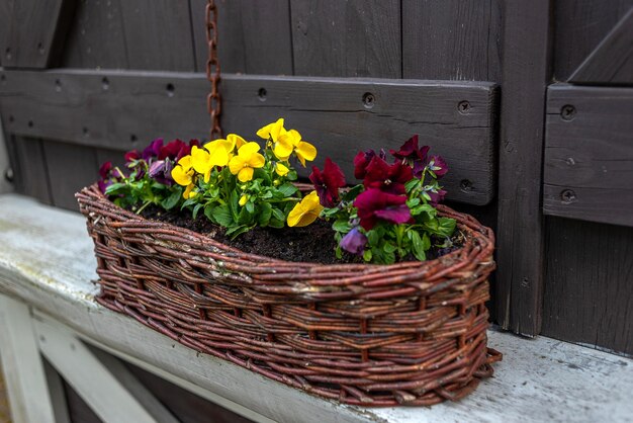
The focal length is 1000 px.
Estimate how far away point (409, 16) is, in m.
1.018
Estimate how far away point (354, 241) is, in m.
0.892
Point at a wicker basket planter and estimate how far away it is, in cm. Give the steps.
Location: (304, 308)
Edge pixels: (98, 268), (499, 353)
Size in pixels = sqrt((499 - 98)^2 + (353 - 268)^2) = 410 px
True size ≈ 37.0 cm
Distance = focal length * true size / size in pixels = 1000 * 37.0 / 410 = 90.2 cm
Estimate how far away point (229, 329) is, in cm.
96.7
